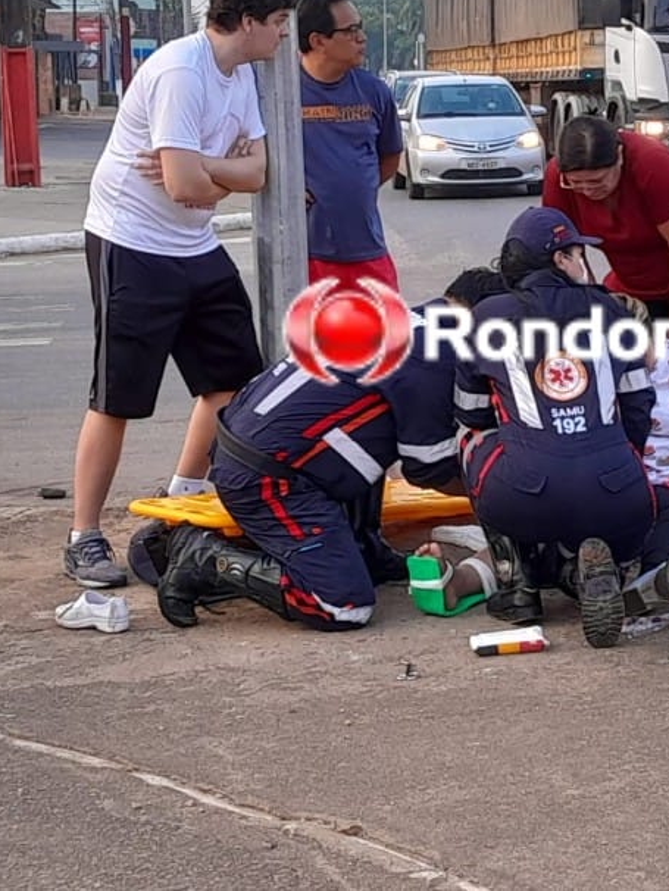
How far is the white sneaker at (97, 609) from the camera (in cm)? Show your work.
Edge pixels: (55, 609), (130, 617)
Real span across the view ≈ 22.2 cm
Span in the image = √((130 − 55)² + (617 − 609)²) = 75 px
Focal length ≈ 1860 px
Depth = focal length × real span / span in the image = 1860 × 22.2 / 75 = 550.6 cm
